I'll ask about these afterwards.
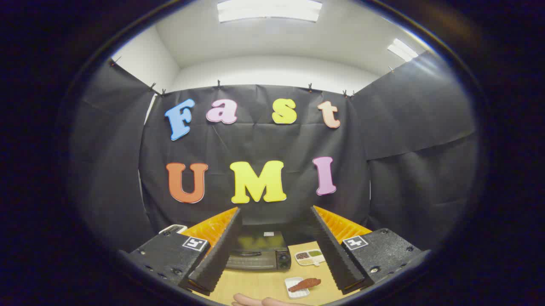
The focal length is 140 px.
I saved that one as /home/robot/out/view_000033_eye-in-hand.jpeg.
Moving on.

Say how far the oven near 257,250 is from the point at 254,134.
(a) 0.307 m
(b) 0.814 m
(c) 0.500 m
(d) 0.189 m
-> (b) 0.814 m
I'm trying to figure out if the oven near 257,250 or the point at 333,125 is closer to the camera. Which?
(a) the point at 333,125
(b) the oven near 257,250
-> (b) the oven near 257,250
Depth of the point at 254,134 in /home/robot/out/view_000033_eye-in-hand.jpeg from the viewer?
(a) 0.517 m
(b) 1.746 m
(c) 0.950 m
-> (c) 0.950 m
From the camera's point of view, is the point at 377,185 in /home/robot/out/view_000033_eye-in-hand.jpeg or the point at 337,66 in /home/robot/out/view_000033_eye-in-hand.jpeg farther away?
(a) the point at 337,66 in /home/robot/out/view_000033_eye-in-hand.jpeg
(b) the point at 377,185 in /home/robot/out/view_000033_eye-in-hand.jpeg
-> (a) the point at 337,66 in /home/robot/out/view_000033_eye-in-hand.jpeg
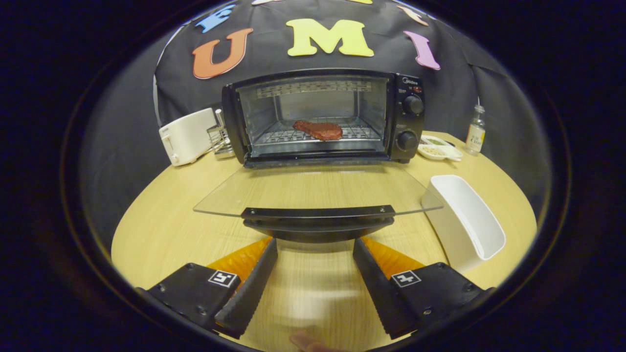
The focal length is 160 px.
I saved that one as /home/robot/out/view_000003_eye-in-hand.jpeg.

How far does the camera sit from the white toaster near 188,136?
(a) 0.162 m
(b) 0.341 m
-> (b) 0.341 m
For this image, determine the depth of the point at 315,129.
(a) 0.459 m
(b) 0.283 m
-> (b) 0.283 m
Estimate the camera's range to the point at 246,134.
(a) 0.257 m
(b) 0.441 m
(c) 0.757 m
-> (a) 0.257 m
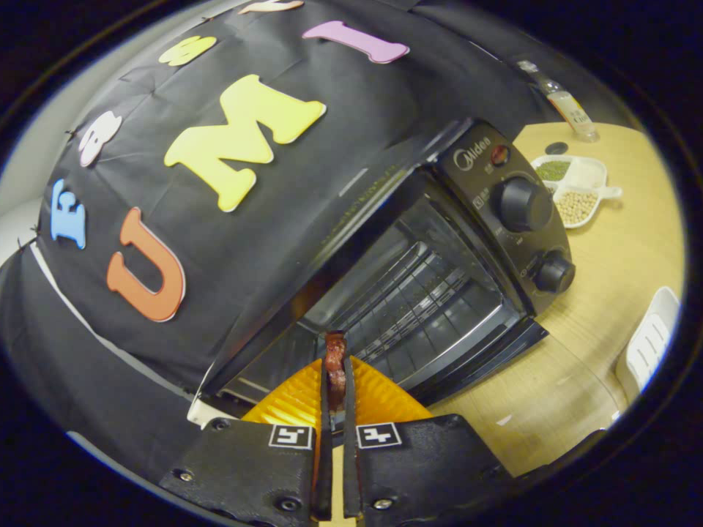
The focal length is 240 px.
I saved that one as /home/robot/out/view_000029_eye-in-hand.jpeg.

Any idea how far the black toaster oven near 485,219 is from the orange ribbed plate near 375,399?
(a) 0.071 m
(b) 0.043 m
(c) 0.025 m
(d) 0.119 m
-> (d) 0.119 m
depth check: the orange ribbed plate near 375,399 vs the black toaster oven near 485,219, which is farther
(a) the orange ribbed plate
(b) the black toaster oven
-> (b) the black toaster oven
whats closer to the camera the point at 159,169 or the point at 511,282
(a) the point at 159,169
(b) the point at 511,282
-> (b) the point at 511,282
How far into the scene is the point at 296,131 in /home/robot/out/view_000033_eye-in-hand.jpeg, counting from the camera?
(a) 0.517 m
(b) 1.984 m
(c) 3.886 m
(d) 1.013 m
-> (d) 1.013 m
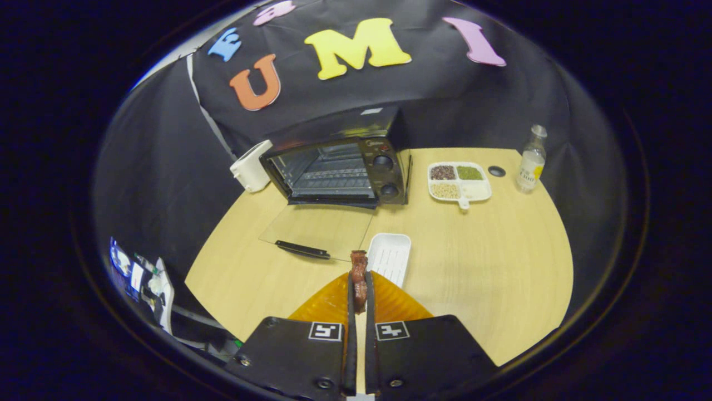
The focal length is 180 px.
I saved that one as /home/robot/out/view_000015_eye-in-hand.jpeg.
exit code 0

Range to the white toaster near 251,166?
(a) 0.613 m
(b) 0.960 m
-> (a) 0.613 m
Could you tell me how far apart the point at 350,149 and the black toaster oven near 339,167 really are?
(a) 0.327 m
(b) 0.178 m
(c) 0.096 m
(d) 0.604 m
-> (c) 0.096 m
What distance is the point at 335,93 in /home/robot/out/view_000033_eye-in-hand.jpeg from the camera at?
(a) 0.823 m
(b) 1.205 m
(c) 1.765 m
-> (b) 1.205 m
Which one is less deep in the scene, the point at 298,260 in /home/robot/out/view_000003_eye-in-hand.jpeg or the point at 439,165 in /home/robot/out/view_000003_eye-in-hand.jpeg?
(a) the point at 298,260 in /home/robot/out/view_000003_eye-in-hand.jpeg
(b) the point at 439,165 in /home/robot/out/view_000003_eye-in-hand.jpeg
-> (a) the point at 298,260 in /home/robot/out/view_000003_eye-in-hand.jpeg
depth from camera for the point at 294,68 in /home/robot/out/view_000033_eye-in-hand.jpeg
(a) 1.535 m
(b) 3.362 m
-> (a) 1.535 m
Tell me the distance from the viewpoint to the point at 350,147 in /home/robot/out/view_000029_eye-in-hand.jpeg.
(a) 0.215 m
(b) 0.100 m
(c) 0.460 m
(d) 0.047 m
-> (c) 0.460 m
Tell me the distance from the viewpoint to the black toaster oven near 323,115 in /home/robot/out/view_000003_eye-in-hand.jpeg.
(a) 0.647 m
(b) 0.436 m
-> (b) 0.436 m
